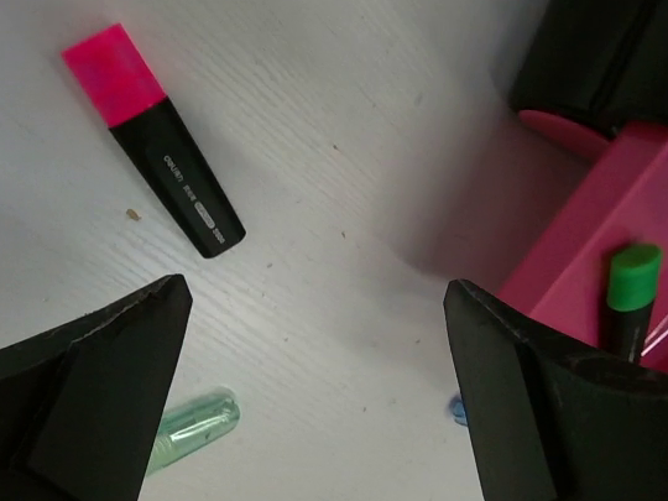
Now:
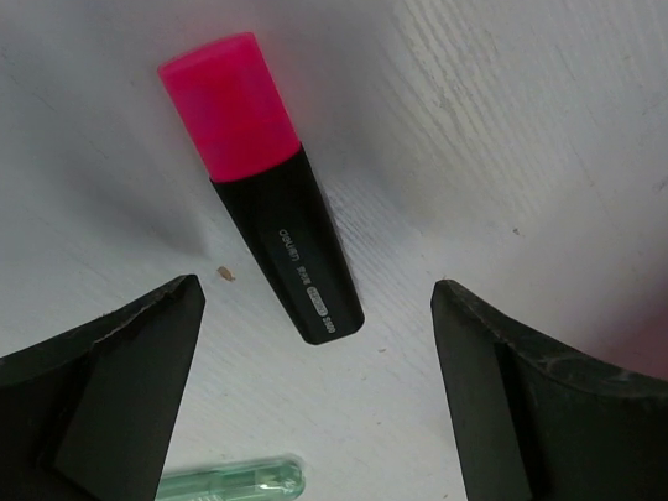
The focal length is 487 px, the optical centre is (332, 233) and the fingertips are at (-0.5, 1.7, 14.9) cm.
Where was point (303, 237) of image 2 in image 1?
[182, 160]
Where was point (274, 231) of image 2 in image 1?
[160, 159]
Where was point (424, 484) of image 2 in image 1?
[342, 399]
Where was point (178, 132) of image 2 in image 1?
[80, 102]
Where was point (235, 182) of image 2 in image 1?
[126, 123]
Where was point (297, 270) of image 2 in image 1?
[183, 189]
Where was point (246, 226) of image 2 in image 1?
[139, 157]
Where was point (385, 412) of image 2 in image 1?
[288, 327]
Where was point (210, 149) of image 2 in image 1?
[104, 103]
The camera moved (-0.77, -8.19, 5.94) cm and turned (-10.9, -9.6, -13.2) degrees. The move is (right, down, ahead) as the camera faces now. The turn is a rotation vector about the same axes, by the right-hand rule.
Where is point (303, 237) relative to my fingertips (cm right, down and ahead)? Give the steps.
Match in image 1: (182, 160)
Lens distortion: small
Without the rotation = (182, 160) rotated by (10.9, 9.6, 13.2) degrees = (293, 42)
Shift in y = 42 − 237 = -195 px
Pixels from centre = 42 − 233 = -191 px
Depth = (focal length × move down − pixels from centre × move ahead) ÷ shift = (487 × (-8.19) − (-191) × 5.94) ÷ (-195) = (-3988.53 − (-1134.54)) ÷ (-195) = -2853.99 ÷ (-195) = 14.6 cm
Right of the camera = (x − centre x) × depth ÷ focal length = (303 − 332) × 14.6 ÷ 487 = -0.9 cm
Down from the camera = (y − centre y) × depth ÷ focal length = (237 − 233) × 14.6 ÷ 487 = 0.1 cm
Offset = (right, down, depth) − fingertips = (-0.9, 0.1, 14.6) − (-0.5, 1.7, 14.9) = (-0.4, -1.6, -0.3) cm
Between the fingers? maybe
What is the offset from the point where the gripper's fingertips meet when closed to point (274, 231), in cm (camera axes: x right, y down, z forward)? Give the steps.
Match in image 1: (160, 159)
Lens distortion: small
Without the rotation = (160, 159) rotated by (10.9, 9.6, 13.2) degrees = (272, 37)
Shift in y = 37 − 231 = -194 px
Pixels from centre = 37 − 233 = -196 px
Depth = (focal length × move down − pixels from centre × move ahead) ÷ shift = (487 × (-8.19) − (-196) × 5.94) ÷ (-194) = (-3988.53 − (-1164.24)) ÷ (-194) = -2824.29 ÷ (-194) = 14.6 cm
Right of the camera = (x − centre x) × depth ÷ focal length = (274 − 332) × 14.6 ÷ 487 = -1.7 cm
Down from the camera = (y − centre y) × depth ÷ focal length = (231 − 233) × 14.6 ÷ 487 = -0.1 cm
Offset = (right, down, depth) − fingertips = (-1.7, -0.1, 14.6) − (-0.5, 1.7, 14.9) = (-1.2, -1.8, -0.3) cm
Between the fingers? maybe
